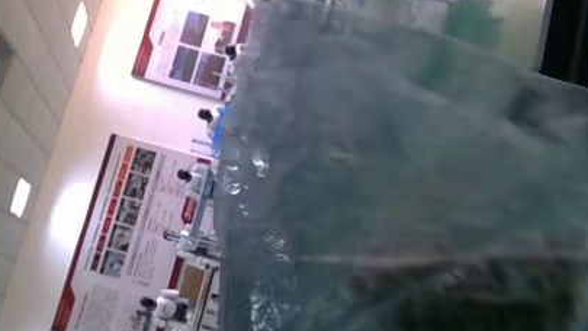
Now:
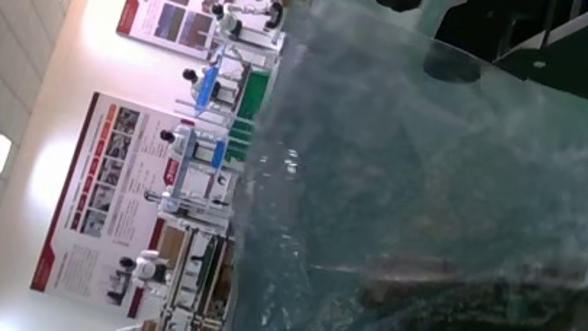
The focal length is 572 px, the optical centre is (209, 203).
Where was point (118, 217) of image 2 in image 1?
[137, 256]
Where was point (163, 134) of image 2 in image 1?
[180, 173]
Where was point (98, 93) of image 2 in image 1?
[114, 135]
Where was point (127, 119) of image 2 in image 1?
[143, 160]
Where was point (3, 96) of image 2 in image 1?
[23, 141]
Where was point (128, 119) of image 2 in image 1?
[145, 160]
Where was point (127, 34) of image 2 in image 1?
[142, 76]
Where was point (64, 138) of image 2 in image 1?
[83, 180]
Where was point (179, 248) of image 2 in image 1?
[199, 287]
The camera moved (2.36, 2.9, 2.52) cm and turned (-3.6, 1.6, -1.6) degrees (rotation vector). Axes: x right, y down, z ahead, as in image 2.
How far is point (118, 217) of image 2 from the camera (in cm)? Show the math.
In image 1: (137, 256)
Lens distortion: small
Without the rotation = (137, 256) rotated by (3.6, -1.6, 1.6) degrees = (120, 218)
Parallax in x = 120 - 118 = 2 px, too small to triangulate
Depth by eye ≈ 787.1 cm
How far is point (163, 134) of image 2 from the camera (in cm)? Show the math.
In image 1: (180, 173)
Lens distortion: small
Without the rotation = (180, 173) rotated by (3.6, -1.6, 1.6) degrees = (165, 136)
Parallax in x = 165 - 163 = 2 px, too small to triangulate
Depth by eye ≈ 786.8 cm
